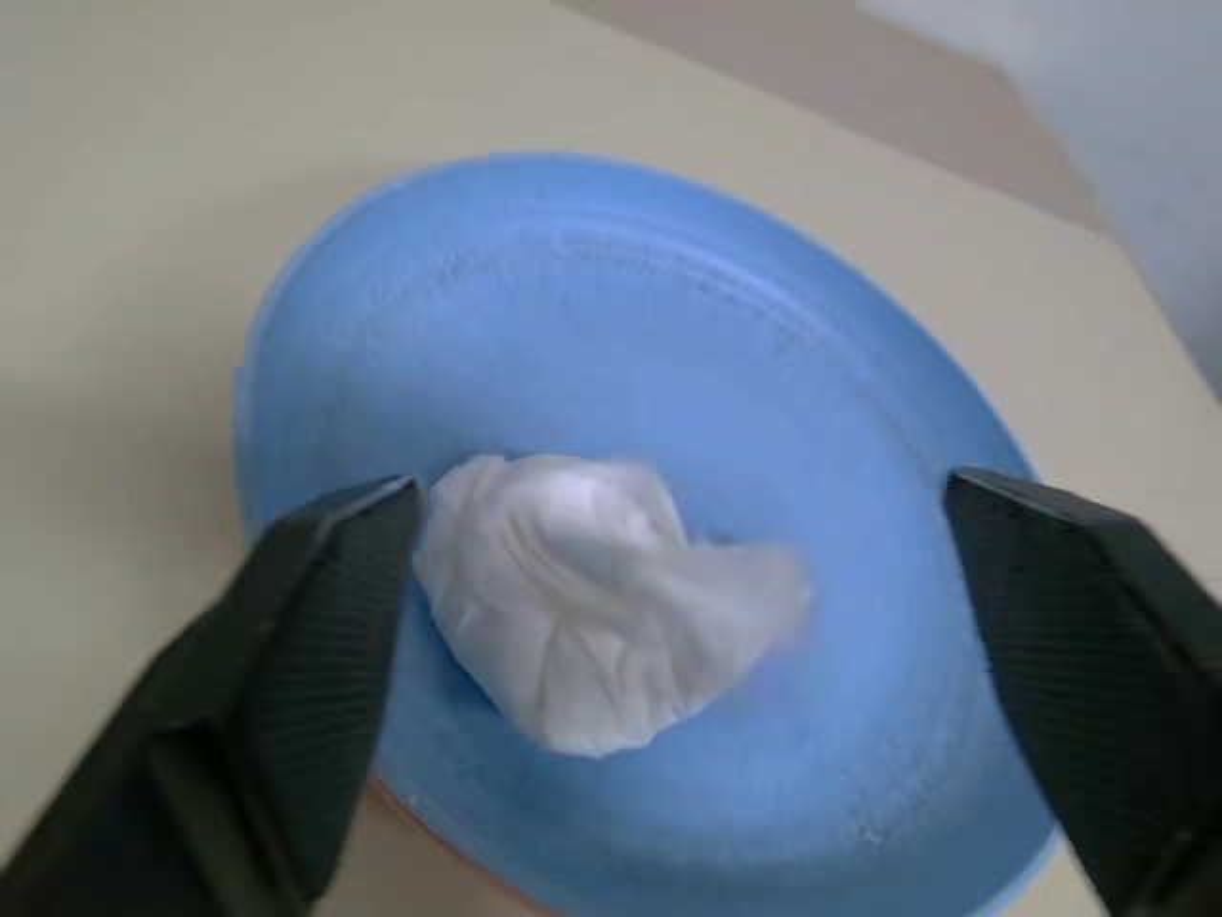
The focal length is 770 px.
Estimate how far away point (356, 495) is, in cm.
8.7
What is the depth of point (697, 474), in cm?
20.1
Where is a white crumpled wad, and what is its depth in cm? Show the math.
Pixel: (590, 612)
Edge pixels: (497, 455), (707, 702)
Size in the image = √((707 - 497)² + (702 - 455)²) = 324 px
True size ≈ 6.4 cm
Depth = focal length × true size / size in the image = 770 × 6.4 / 324 = 15.2 cm
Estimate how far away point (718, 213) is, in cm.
24.1
